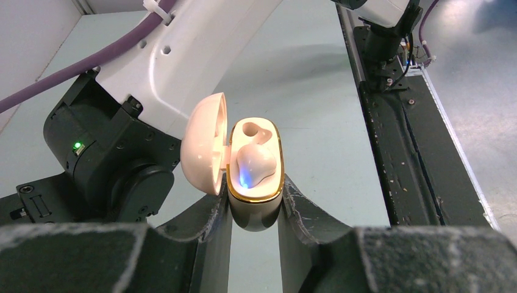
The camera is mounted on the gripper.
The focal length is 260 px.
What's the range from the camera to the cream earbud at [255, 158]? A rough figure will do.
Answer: 10 centimetres
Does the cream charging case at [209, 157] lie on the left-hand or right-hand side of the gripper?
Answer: left
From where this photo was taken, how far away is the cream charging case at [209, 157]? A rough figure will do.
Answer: 9 centimetres
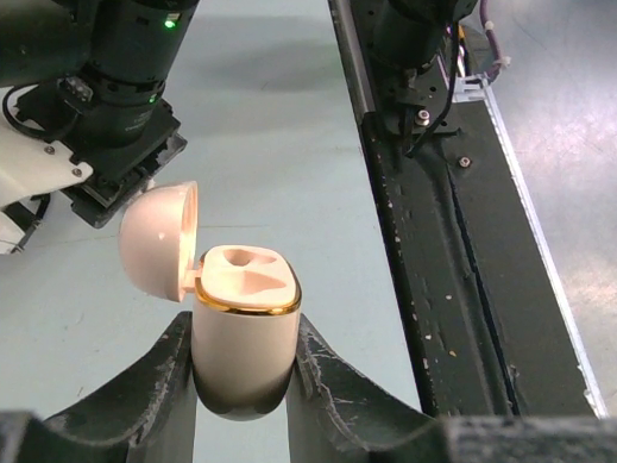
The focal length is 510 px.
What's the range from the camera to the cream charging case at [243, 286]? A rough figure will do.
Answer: 11 centimetres
